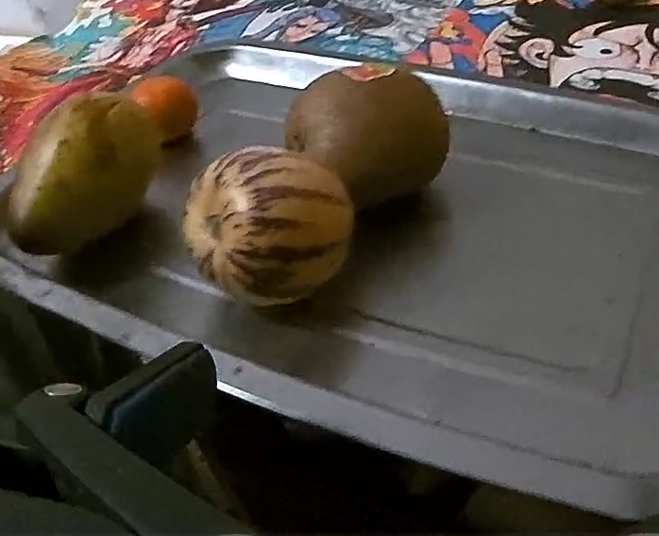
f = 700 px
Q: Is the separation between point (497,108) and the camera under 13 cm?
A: nope
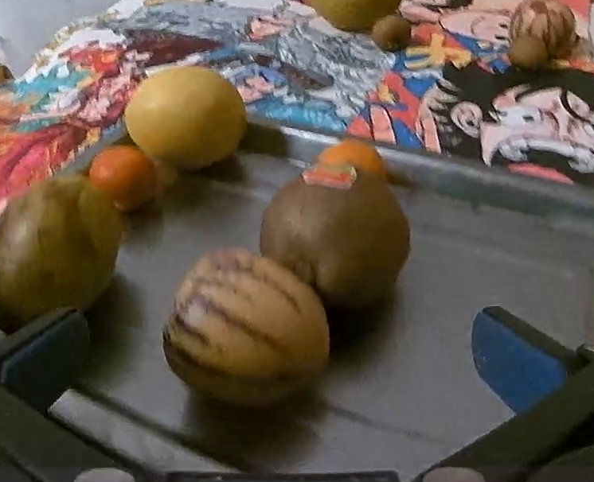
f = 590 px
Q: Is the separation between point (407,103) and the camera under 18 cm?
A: nope
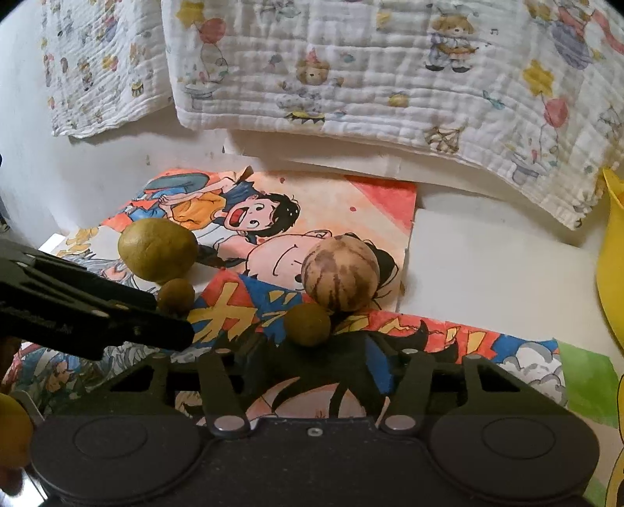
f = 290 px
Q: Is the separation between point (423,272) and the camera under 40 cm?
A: yep
